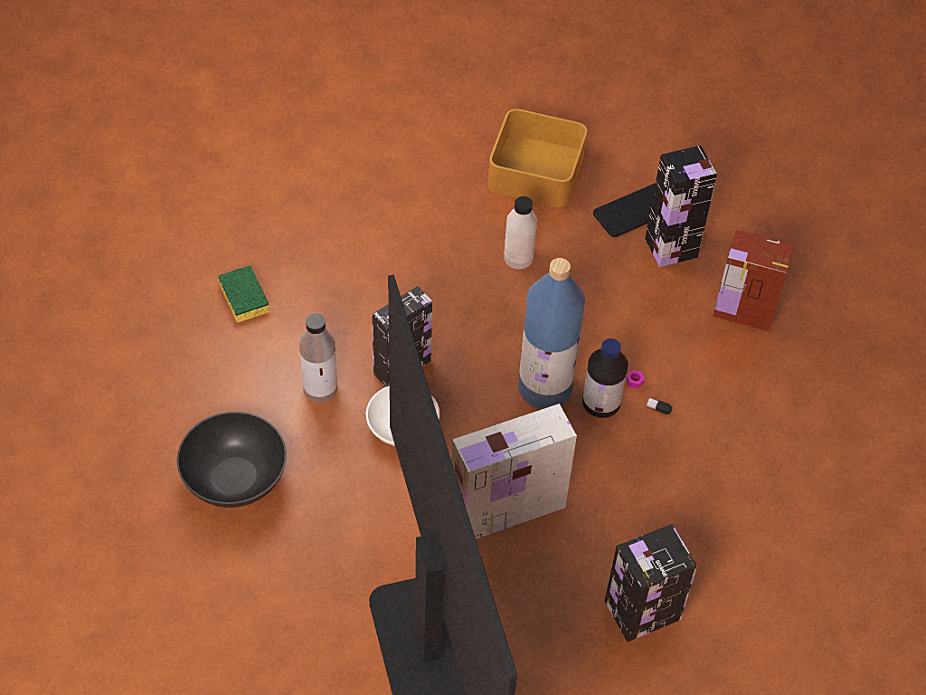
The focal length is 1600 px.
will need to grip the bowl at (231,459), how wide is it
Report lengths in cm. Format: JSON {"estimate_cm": 17}
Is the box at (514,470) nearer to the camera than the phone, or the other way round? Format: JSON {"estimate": "box"}
